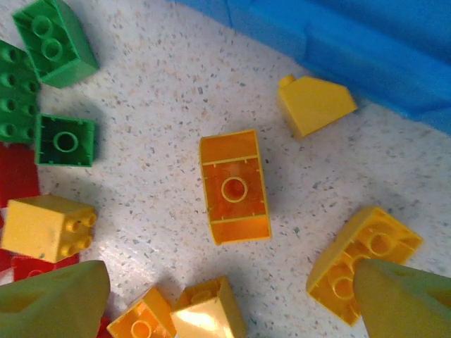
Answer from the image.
Pick the one farther from the gripper's fingertips: the yellow lego seen at (371, 235) or the orange lego seen at (206, 313)?
yellow lego
Would going 40 mm forward take the gripper's fingertips beyond the orange-yellow lego seen at (311, 102)? Answer yes or no.
No.
Horizontally in the photo, is the path from the orange lego seen at (206, 313) to the orange-yellow lego seen at (311, 102) to the right or to the left?
right
To reach the orange lego seen at (206, 313), which vertical direction in the picture must the orange-yellow lego seen at (311, 102) travel?
down
